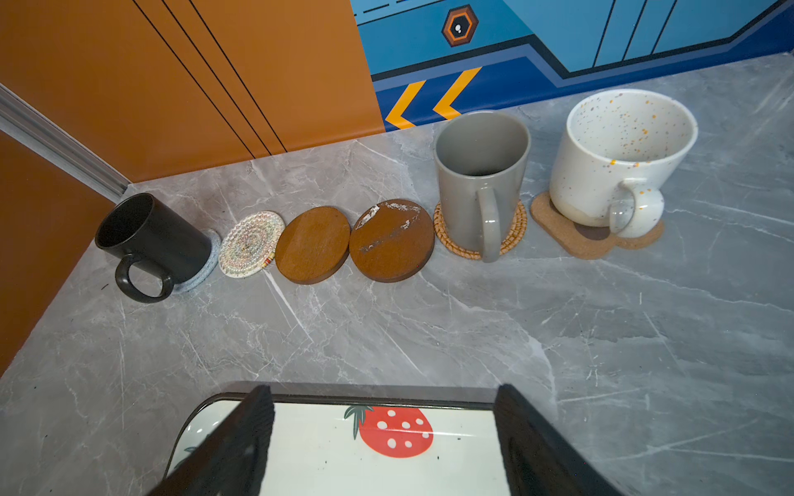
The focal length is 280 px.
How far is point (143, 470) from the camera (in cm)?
29.0
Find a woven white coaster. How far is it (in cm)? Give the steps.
Position in the image: (250, 245)
Opposite edges: (237, 278), (262, 211)
Size in the image = √((262 − 237)² + (278 − 211)²) = 72 px
Actual size ≈ 10.4 cm
Distance = focal length × actual size ÷ size in the image = 280 × 10.4 ÷ 72 = 40.4 cm
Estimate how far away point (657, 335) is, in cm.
24.1
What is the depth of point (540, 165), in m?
0.360
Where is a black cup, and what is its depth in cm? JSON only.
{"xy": [151, 240], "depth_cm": 34.3}
